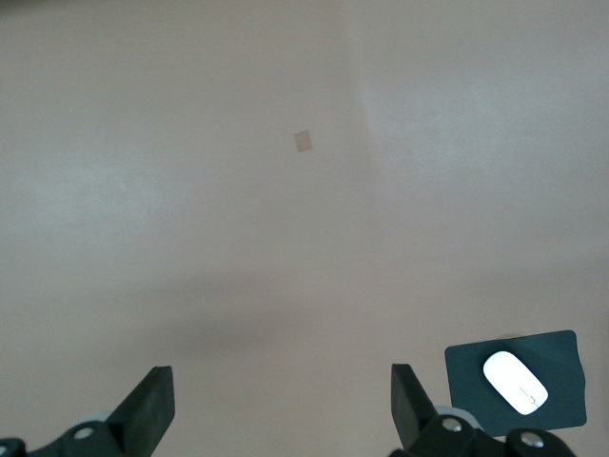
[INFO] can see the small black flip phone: False
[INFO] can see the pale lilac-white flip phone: False
[INFO] the mouse camera range (cm): 56.3
[INFO] straight-line distance the point at (104, 409) to the table at pixel (278, 410) (cm): 29.9
[INFO] the point at (25, 74) distance from lens (cm): 57.4
